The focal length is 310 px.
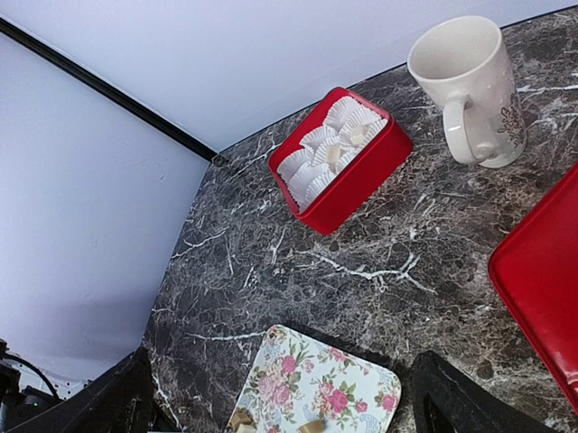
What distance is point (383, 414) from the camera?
245 millimetres

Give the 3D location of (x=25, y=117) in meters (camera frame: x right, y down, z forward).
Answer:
(-0.730, -0.285, 0.646)

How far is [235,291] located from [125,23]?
0.66 m

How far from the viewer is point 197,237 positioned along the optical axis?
76.7 cm

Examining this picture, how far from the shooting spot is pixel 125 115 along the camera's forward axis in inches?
33.58

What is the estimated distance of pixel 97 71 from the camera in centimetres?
75.3

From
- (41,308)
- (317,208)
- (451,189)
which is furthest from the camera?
(41,308)

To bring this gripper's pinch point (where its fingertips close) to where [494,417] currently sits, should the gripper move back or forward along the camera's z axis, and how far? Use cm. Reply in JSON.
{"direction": "back", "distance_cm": 4.4}

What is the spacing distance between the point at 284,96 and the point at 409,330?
23.14 inches

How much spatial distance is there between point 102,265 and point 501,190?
89.1cm

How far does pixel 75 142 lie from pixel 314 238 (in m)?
0.75

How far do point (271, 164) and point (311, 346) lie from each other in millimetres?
313

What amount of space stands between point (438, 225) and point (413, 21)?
1.183 ft

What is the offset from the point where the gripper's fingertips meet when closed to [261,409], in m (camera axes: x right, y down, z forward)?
(-0.026, 0.202, 0.259)

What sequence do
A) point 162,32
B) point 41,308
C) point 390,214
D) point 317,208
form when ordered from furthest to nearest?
point 41,308, point 162,32, point 317,208, point 390,214

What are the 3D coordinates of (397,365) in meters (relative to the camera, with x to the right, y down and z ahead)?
(0.115, 0.146, 0.265)

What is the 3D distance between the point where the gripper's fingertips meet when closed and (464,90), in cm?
23.2

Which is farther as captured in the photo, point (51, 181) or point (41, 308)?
point (51, 181)

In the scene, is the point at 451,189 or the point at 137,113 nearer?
the point at 451,189

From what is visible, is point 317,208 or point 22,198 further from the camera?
point 22,198

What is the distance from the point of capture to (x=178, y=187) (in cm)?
94.1

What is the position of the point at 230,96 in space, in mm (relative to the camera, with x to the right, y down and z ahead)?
(-127, -307, 744)

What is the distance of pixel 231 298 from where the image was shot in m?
0.53

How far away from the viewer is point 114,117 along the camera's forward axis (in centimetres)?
82.8

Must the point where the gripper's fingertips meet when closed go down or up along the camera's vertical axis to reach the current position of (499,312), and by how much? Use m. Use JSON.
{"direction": "down", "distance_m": 0.031}

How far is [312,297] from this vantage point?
0.39 meters

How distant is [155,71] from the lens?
71.5 cm
